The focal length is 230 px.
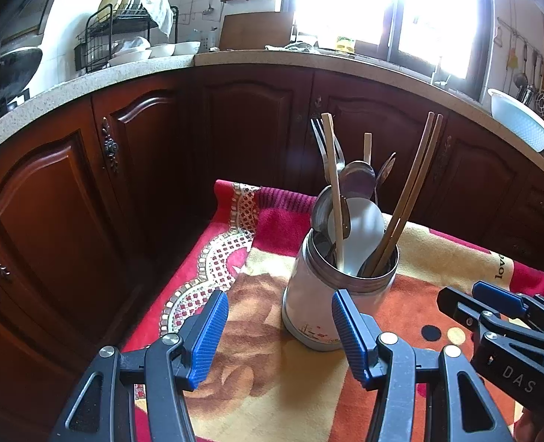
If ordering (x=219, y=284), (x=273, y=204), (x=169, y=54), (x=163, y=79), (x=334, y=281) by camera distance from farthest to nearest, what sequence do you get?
(x=169, y=54)
(x=163, y=79)
(x=273, y=204)
(x=219, y=284)
(x=334, y=281)

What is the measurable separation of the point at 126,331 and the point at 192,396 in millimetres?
636

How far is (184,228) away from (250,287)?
0.707 m

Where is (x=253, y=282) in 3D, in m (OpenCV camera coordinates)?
(-0.025, 0.082, 0.298)

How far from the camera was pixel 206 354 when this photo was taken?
7.8cm

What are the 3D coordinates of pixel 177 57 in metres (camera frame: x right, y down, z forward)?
(-0.291, -0.506, 0.525)

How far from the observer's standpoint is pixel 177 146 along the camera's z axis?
2.398 feet

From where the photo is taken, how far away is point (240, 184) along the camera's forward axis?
38.5cm

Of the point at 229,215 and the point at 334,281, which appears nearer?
the point at 334,281

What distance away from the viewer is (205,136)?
75.5 cm

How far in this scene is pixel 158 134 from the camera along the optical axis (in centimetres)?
61.1

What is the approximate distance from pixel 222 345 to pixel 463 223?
2.800ft

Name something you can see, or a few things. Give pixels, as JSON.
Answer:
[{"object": "jar", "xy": [325, 302]}]

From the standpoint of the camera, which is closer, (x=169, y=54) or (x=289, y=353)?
(x=289, y=353)

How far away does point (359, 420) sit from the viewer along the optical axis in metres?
0.157

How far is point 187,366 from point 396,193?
2.484ft

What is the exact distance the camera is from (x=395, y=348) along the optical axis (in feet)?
0.216

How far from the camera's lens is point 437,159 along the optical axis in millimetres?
550
